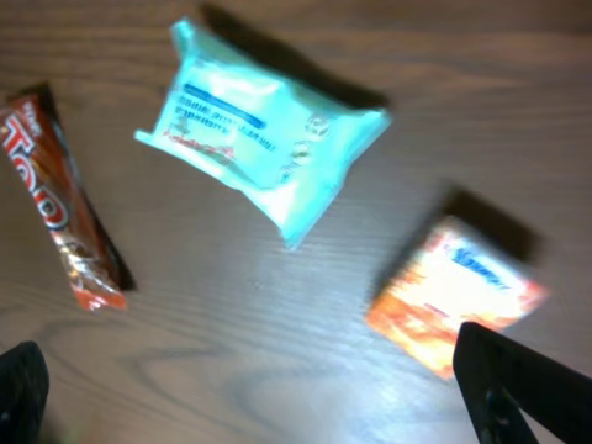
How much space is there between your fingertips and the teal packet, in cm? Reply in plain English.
About 15.1 cm from the teal packet.
